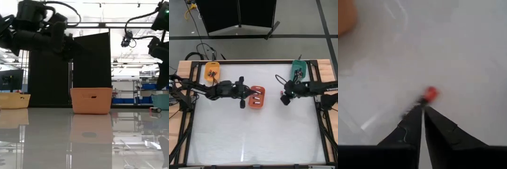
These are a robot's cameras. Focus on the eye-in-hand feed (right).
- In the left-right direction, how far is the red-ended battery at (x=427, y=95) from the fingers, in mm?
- Right: 12 millimetres
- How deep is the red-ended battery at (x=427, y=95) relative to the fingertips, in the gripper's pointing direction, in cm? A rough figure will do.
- 6 centimetres
